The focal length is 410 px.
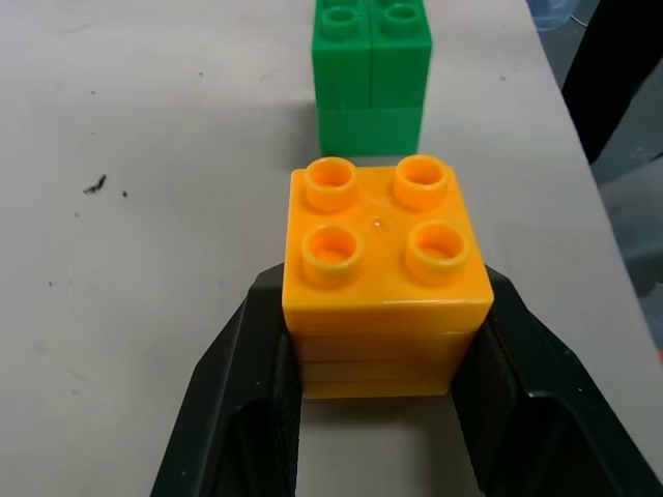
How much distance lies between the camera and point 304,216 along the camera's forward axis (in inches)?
3.06

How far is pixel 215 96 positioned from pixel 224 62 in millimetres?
22

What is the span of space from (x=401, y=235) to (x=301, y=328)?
24 millimetres

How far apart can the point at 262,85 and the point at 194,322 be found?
9.8cm

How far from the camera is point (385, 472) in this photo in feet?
0.254

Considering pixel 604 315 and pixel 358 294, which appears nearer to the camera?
pixel 358 294

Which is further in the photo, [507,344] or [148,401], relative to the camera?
[148,401]

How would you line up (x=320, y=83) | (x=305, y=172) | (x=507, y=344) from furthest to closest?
(x=320, y=83)
(x=305, y=172)
(x=507, y=344)

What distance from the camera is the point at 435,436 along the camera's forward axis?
3.13 inches

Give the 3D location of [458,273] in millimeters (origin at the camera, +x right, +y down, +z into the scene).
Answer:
(20, 4, 66)

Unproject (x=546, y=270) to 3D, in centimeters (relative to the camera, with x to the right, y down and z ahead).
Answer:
(5.5, 0.6, 10.5)

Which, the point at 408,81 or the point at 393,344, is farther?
the point at 408,81

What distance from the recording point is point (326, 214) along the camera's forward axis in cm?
7.8

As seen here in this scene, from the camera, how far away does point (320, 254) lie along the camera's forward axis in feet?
0.233

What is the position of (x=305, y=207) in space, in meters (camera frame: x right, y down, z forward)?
(-0.005, -0.008, 0.079)

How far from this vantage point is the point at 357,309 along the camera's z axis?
65 millimetres

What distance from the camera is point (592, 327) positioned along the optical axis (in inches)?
3.73

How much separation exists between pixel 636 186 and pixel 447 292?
0.337 metres

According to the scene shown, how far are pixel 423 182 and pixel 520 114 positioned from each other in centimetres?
8.1

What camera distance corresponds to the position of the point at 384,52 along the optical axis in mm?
104

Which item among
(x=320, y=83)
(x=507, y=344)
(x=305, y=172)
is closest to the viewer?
(x=507, y=344)

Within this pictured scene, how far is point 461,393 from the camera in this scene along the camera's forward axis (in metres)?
0.081

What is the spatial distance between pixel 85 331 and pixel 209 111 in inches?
3.39
